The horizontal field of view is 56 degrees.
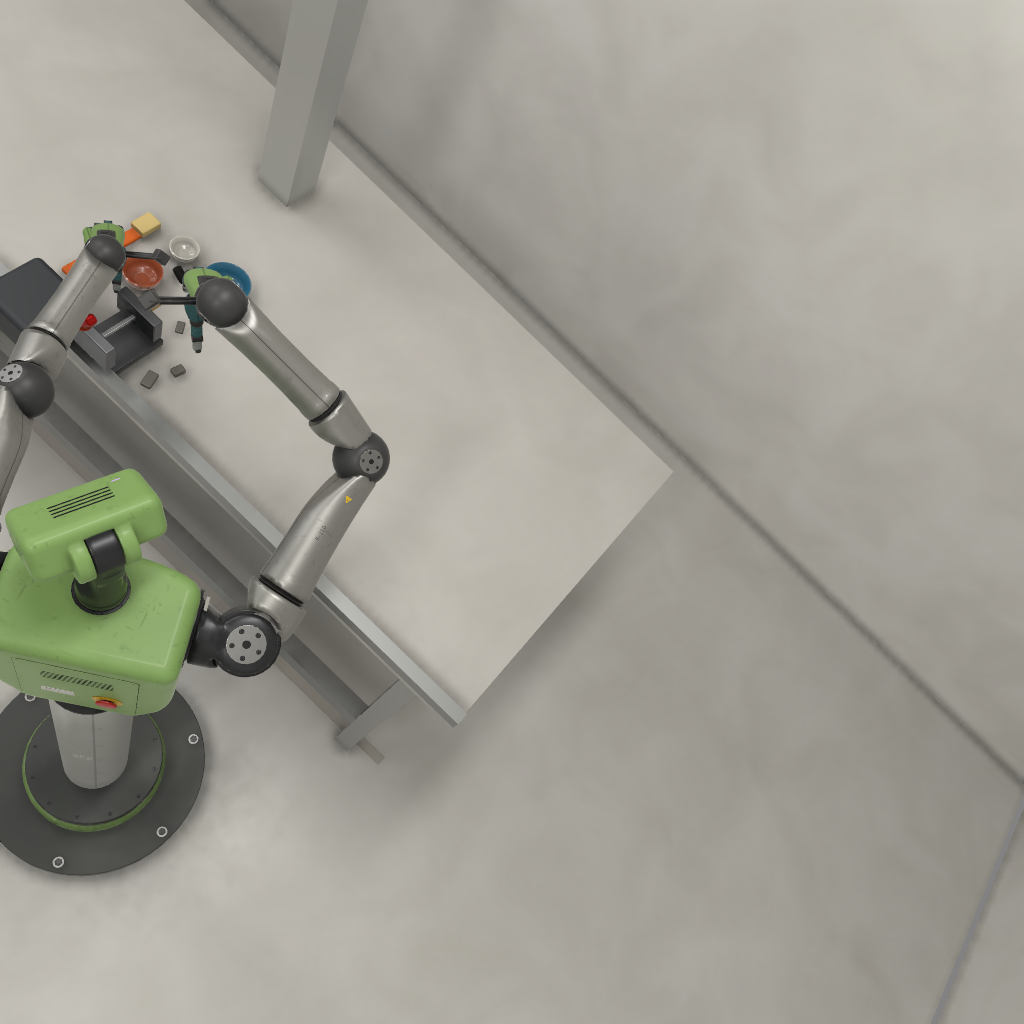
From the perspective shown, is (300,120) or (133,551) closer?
(133,551)

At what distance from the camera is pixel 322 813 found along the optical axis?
8.802 ft

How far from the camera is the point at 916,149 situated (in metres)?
2.437

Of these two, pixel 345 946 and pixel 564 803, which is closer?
pixel 345 946

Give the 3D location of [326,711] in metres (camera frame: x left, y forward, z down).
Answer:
(0.541, 2.795, 0.582)

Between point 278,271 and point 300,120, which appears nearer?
point 300,120

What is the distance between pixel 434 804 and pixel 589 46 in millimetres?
2271

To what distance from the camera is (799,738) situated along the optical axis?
3362mm

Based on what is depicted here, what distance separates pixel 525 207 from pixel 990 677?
234.4cm

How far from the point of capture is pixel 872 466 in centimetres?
314.8

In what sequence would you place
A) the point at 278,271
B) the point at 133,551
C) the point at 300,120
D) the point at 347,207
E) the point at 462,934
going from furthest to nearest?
1. the point at 462,934
2. the point at 347,207
3. the point at 278,271
4. the point at 300,120
5. the point at 133,551

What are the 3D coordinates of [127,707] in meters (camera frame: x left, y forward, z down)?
(0.628, 1.565, 0.319)

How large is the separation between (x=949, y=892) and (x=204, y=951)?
2484 millimetres

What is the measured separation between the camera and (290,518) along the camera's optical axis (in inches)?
80.82

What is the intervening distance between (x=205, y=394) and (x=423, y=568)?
0.609 meters

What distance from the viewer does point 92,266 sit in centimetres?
173.7

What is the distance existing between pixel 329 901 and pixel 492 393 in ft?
4.725

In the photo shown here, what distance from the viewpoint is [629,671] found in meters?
3.217

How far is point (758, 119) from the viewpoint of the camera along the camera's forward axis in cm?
264.3

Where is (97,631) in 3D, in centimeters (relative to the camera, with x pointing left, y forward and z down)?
(60.1, 139.0, 17.3)

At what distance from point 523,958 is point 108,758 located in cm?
134.7

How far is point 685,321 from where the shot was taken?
3247mm

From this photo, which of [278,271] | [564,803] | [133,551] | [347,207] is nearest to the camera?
[133,551]
